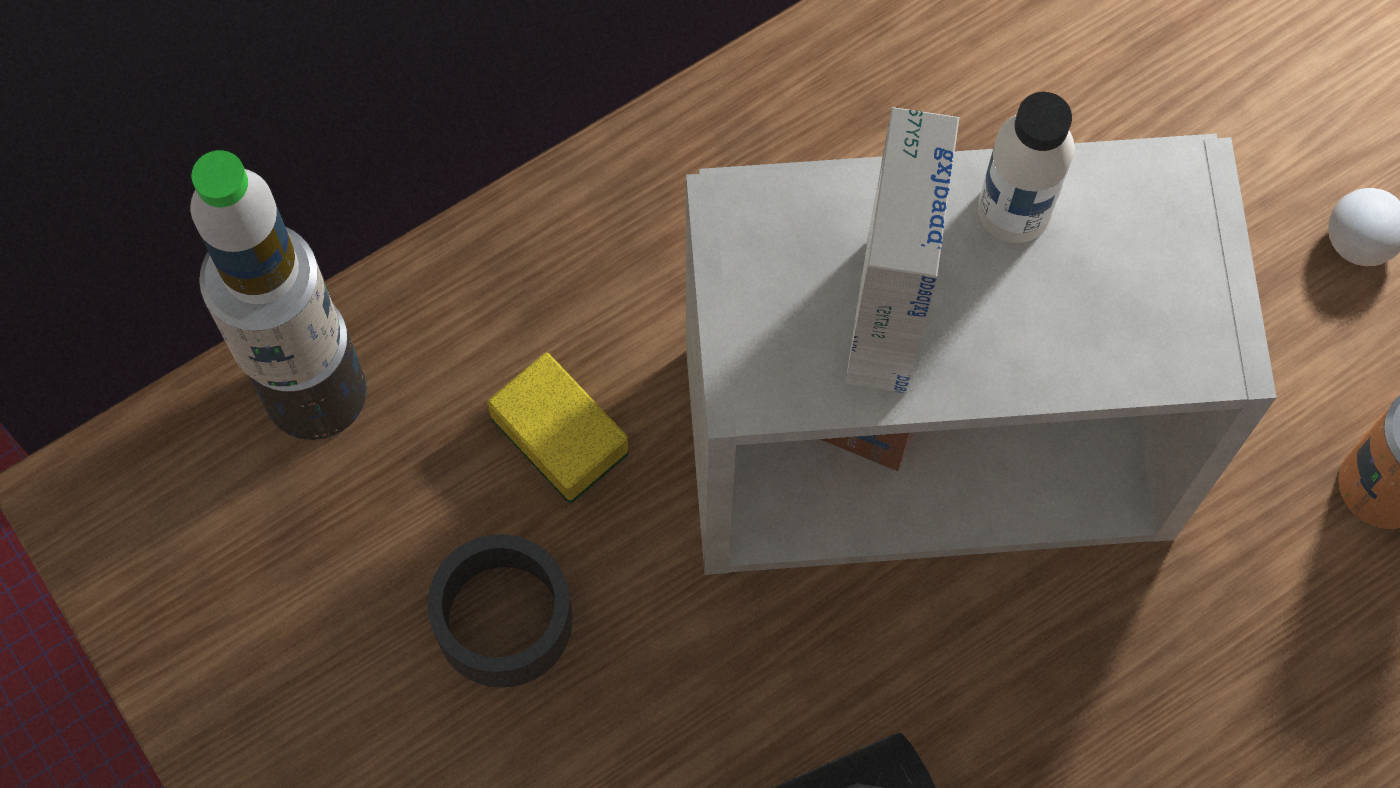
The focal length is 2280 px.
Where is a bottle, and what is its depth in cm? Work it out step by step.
Pixel: (1027, 169)
Edges: (991, 154), (1064, 179)
Size in the image = √((1064 - 991)² + (179 - 154)²) = 77 px
Actual size ≈ 4.3 cm
Distance = focal length · actual size / size in the image = 2280 · 4.3 / 77 = 127.3 cm
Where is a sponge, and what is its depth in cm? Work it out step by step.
Pixel: (558, 427)
Edges: (513, 379), (603, 475)
Size in the image = √((603 - 513)² + (475 - 379)²) = 132 px
Actual size ≈ 9.3 cm
Distance = focal length · actual size / size in the image = 2280 · 9.3 / 132 = 160.6 cm
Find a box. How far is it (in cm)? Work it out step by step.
Pixel: (902, 248)
Edges: (866, 245), (939, 256)
Size in the image = √((939 - 866)² + (256 - 245)²) = 74 px
Actual size ≈ 3.8 cm
Distance = focal length · actual size / size in the image = 2280 · 3.8 / 74 = 117.1 cm
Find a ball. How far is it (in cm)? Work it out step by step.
Pixel: (1366, 227)
Edges: (1364, 188), (1364, 265)
Size in the image = 265 - 188 = 77 px
Actual size ≈ 5.5 cm
Distance = focal length · actual size / size in the image = 2280 · 5.5 / 77 = 162.9 cm
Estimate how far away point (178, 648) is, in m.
1.577
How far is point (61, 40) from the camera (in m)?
1.760
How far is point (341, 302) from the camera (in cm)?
166.5
